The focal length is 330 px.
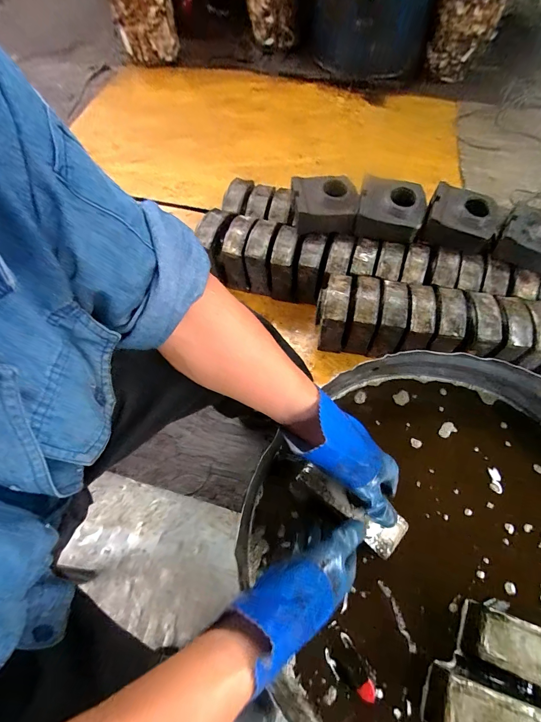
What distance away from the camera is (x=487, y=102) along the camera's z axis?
65.30 inches

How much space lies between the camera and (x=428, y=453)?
518mm

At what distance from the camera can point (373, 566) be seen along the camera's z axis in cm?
43.6

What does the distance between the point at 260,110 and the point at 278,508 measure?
1.813 metres

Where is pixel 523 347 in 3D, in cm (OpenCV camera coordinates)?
(66.8, -2.4, 81.1)

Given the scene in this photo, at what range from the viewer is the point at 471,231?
3.050 feet

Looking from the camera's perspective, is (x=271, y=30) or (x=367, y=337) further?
(x=271, y=30)

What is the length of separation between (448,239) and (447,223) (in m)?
0.045

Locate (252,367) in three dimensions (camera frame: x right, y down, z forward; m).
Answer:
(-0.016, 0.012, 0.347)

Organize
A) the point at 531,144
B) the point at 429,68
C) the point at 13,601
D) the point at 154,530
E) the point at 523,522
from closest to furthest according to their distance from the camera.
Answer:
the point at 13,601 → the point at 523,522 → the point at 154,530 → the point at 531,144 → the point at 429,68

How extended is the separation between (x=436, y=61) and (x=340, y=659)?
8.191 ft

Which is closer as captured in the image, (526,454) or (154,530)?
(526,454)

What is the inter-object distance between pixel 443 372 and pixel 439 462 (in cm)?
16.4

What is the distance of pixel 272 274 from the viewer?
1.062 metres

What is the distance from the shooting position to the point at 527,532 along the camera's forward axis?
17.45 inches

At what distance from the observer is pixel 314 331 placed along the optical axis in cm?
109.0

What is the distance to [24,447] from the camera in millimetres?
225

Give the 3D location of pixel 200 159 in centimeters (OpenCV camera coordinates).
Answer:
(-30.3, -88.8, 164.8)

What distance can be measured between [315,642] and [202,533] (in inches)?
16.15

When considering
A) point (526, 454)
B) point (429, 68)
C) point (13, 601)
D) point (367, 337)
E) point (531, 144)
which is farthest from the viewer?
point (429, 68)

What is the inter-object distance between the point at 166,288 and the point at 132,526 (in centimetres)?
71.9

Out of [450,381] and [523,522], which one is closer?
[523,522]

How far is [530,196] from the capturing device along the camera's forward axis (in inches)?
53.49
